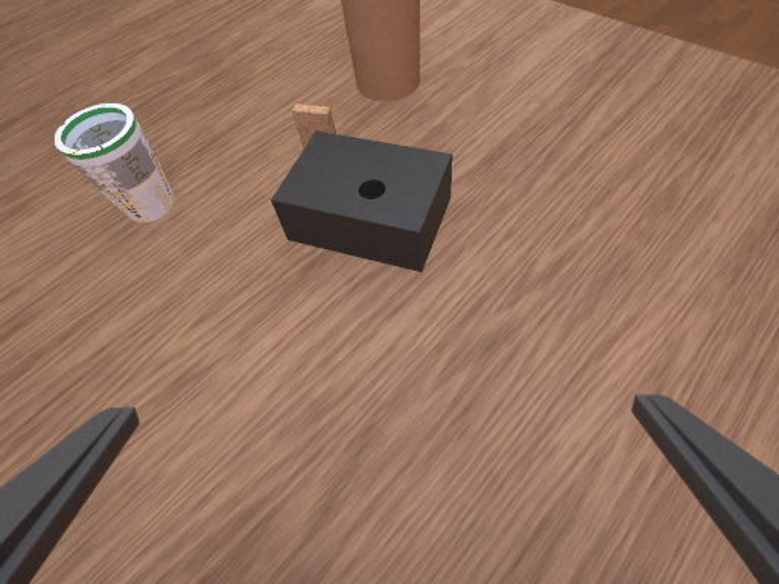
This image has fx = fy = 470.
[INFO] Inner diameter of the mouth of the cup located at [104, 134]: 4.7 cm
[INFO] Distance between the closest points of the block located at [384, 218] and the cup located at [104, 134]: 10.7 cm
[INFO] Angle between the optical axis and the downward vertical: 33 degrees
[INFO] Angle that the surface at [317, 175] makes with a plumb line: 90 degrees
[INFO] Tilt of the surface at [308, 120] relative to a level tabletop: 90 degrees
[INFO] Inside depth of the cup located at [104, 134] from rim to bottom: 7.3 cm
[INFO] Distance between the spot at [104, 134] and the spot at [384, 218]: 23.4 cm
